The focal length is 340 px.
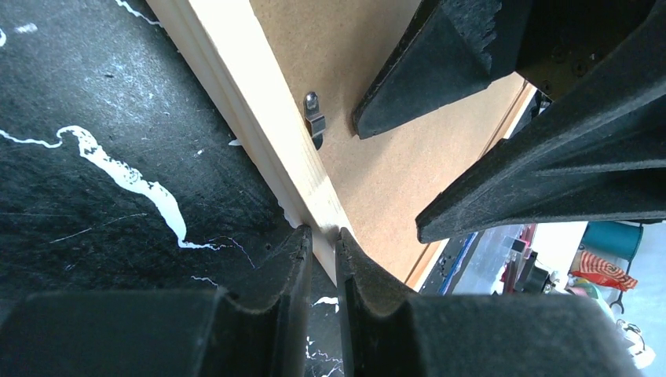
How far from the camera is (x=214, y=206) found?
0.390 ft

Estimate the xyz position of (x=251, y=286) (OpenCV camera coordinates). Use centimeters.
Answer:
(-1.8, 2.3, 8.2)

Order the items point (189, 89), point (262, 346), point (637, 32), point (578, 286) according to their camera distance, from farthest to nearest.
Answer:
1. point (578, 286)
2. point (189, 89)
3. point (637, 32)
4. point (262, 346)

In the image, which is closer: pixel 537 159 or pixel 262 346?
pixel 262 346

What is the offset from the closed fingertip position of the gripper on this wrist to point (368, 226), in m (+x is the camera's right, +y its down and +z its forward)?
(0.026, 0.002, 0.044)

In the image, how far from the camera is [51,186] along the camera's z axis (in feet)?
0.26

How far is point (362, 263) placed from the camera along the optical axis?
9.9cm

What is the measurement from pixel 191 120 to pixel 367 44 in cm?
7.9

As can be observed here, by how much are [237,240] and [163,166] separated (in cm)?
4.4

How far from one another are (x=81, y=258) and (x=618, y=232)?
2.82 meters

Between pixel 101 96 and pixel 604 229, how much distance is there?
2.82 metres

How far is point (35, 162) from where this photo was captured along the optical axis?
77 millimetres

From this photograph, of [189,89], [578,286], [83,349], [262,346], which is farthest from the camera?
[578,286]

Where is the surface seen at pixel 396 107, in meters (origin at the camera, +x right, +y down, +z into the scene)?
(0.029, -0.035, 0.144)

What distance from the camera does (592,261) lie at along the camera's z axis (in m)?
2.16

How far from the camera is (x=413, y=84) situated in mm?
137

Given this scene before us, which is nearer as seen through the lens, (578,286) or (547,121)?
(547,121)

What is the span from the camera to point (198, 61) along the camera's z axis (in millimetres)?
90

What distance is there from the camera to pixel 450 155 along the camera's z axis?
255 mm

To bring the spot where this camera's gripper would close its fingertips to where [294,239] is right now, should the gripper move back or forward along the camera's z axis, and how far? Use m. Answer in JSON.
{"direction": "back", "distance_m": 0.025}

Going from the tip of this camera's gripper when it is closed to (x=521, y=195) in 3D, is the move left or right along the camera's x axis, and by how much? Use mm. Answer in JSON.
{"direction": "right", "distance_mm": 61}

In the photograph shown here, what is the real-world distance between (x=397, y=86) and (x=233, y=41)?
0.242 ft

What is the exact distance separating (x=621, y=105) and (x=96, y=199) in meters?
0.13

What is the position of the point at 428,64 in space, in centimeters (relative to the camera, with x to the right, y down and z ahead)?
(4.0, -5.0, 13.2)

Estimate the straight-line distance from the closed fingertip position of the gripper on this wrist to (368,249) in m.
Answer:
0.06

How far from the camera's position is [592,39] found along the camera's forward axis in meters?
0.11

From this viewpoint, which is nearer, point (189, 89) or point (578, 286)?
point (189, 89)
